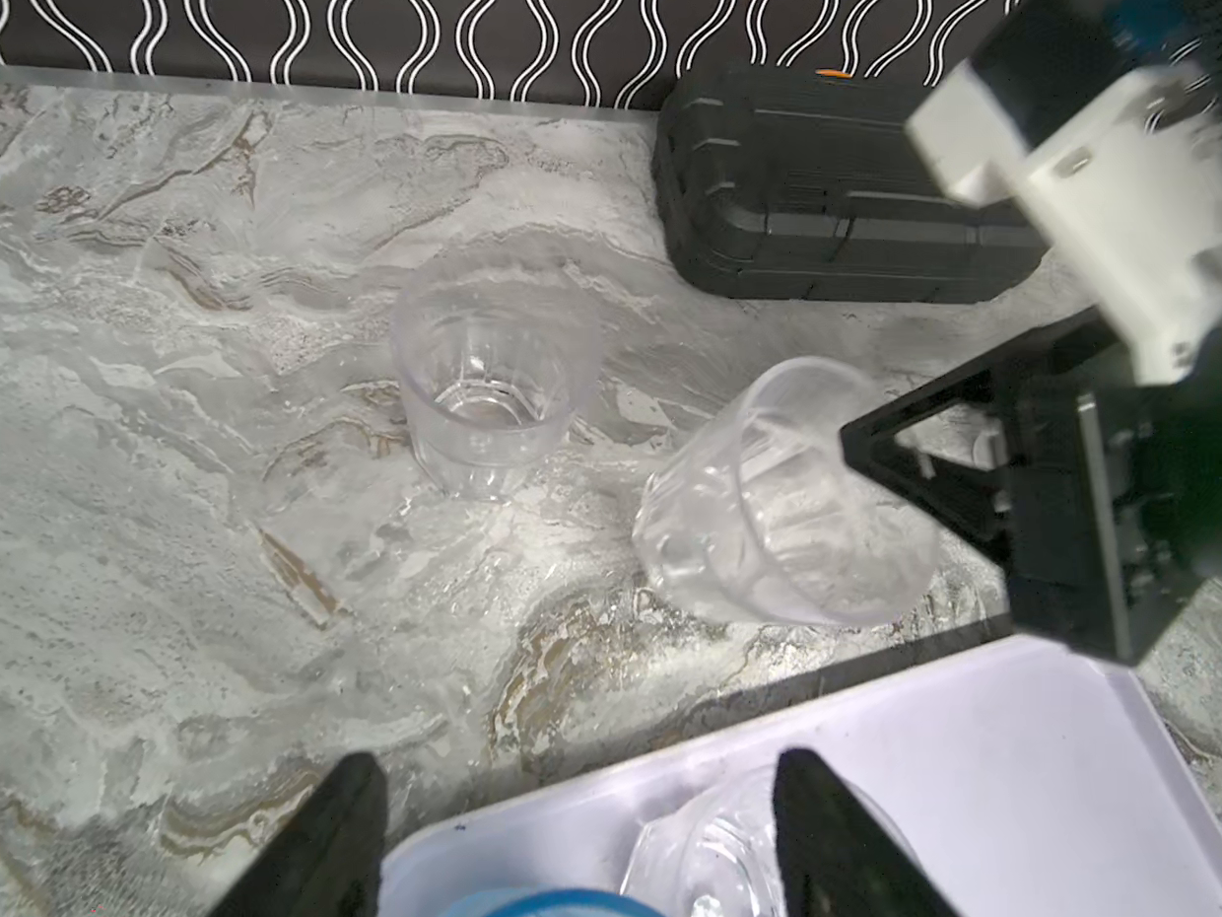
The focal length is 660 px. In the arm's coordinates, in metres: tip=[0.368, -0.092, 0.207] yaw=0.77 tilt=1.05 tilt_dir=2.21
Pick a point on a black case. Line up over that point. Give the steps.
Black case: pixel (800, 200)
Spot straight below the gripper: (475, 834)
Gap right in the image ≈ 0.150 m
Gap up in the image ≈ 0.284 m
Image right, in the arm's axes = (cos(yaw), sin(yaw)) = (cos(0.77), sin(0.77)) = (0.718, 0.696)
Image up, in the arm's axes = (-sin(yaw), cos(yaw)) = (-0.696, 0.718)
Move = gap right × image right + gap up × image up = 0.150 × (0.718, 0.696) + 0.284 × (-0.696, 0.718) = (-0.090, 0.308) m
New position = tip + move = (0.368, -0.092) + (-0.090, 0.308) = (0.278, 0.216) m
Distance to move = √((-0.090)² + 0.308²) = 0.321 m
Lined up before moving (within 0.02 m)? 0.321 ≥ 0.02, so no
